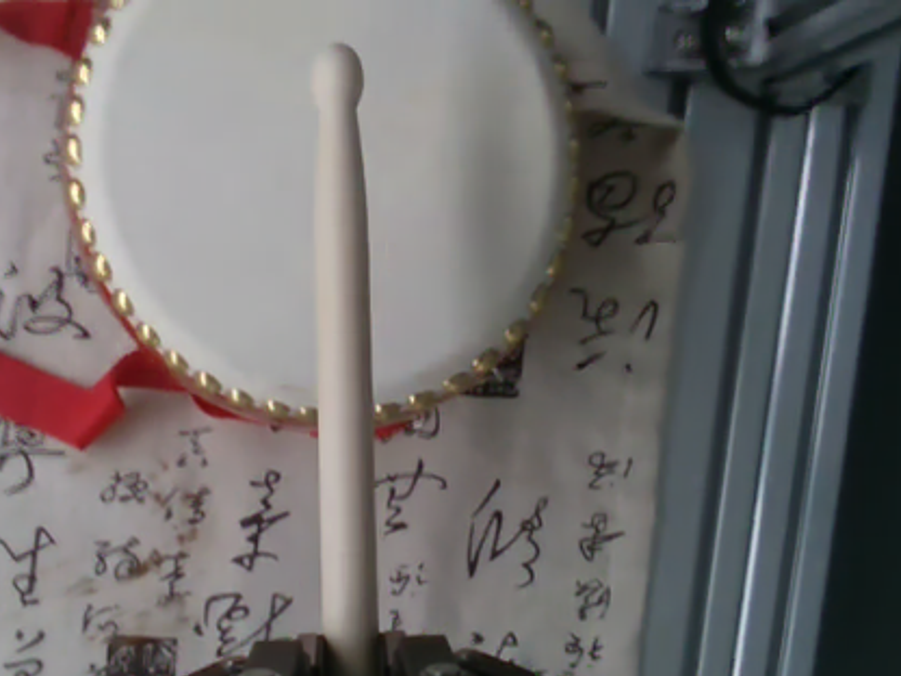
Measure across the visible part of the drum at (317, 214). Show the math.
Physical size ≈ 15.8 cm
Opposite edges: (74, 214), (570, 214)
Apparent size = 570 - 74 = 496 px
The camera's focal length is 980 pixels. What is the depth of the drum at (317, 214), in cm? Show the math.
Distance from the camera = focal length · physical size / apparent size = 980 · 15.8 / 496 = 31.2 cm
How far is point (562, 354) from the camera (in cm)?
43.3
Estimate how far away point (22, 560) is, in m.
0.424
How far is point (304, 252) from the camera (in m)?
0.307
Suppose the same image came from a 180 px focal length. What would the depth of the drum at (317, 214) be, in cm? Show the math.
Distance from the camera = focal length · physical size / apparent size = 180 · 15.8 / 496 = 5.7 cm
